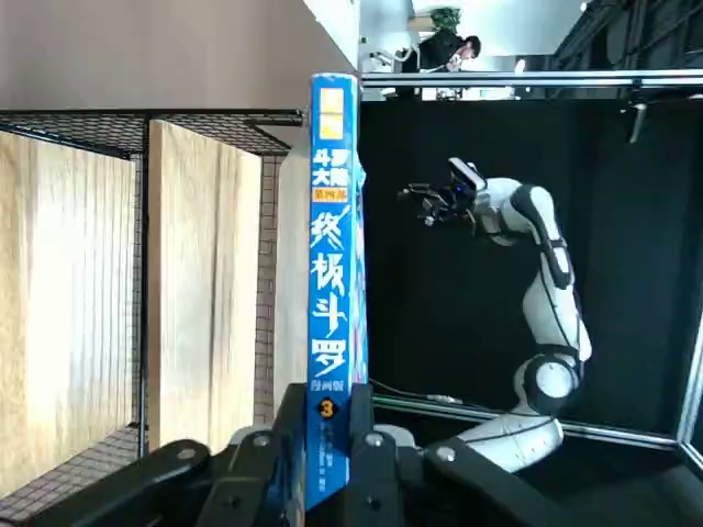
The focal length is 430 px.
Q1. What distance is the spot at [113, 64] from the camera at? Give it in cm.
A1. That's 42 centimeters.

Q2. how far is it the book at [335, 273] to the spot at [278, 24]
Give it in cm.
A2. approx 79 centimeters

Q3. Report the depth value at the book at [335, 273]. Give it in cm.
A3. About 14 centimeters.

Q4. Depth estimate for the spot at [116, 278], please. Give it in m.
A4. Maybe 0.42 meters.

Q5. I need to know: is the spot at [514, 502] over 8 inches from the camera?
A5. nope

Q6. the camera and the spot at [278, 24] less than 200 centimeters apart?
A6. yep

